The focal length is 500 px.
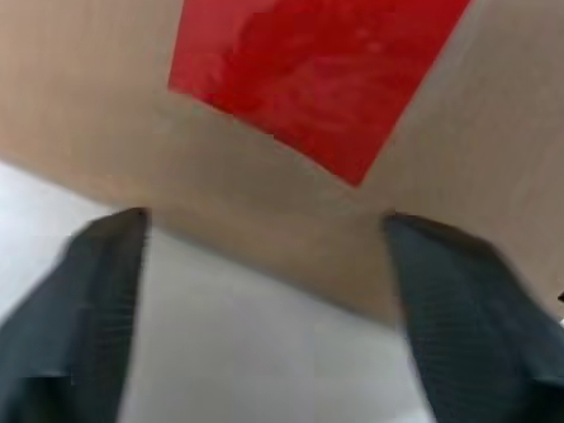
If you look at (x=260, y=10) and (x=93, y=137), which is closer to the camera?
(x=260, y=10)

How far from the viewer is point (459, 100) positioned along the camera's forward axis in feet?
0.261

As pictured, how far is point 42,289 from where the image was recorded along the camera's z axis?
68mm

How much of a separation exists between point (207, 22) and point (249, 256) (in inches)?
2.18

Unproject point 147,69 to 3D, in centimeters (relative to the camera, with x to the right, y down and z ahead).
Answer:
(-2.5, -2.7, 9.2)

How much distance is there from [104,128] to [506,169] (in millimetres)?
79

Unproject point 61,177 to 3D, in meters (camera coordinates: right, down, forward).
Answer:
(-0.057, -0.009, 0.124)

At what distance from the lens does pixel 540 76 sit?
0.245ft

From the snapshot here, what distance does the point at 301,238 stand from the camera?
110 mm

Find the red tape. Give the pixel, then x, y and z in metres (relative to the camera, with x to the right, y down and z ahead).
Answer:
(335, 12), at (0.008, -0.030, 0.074)

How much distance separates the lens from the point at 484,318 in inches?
2.70

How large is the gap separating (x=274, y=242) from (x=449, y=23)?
0.194 feet

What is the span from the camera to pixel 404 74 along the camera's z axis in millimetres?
79

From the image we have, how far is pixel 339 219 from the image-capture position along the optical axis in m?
0.103

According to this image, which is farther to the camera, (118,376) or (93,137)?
(93,137)

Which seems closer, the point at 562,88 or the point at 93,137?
the point at 562,88

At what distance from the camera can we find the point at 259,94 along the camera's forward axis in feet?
0.287

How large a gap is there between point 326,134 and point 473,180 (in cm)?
2.7
